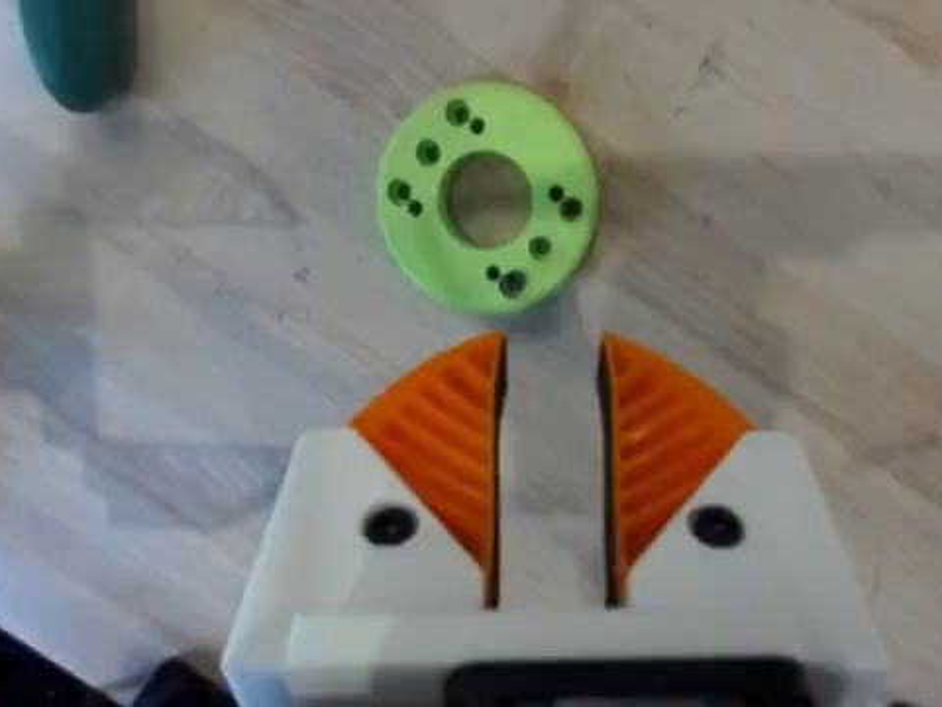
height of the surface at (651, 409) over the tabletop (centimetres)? Around 19.1 centimeters.
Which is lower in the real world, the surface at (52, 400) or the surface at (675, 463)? The surface at (52, 400).
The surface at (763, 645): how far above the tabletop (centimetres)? Around 23.5 centimeters.
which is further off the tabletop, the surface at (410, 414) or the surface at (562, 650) The surface at (562, 650).
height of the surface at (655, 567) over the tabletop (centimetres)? Around 22.5 centimeters.
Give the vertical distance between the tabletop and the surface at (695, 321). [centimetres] Around 0.0 centimeters.
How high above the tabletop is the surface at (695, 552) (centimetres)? Around 22.2 centimeters.
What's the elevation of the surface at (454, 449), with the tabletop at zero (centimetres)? Around 20.2 centimeters.
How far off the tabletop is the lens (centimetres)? Around 30.5 centimeters.
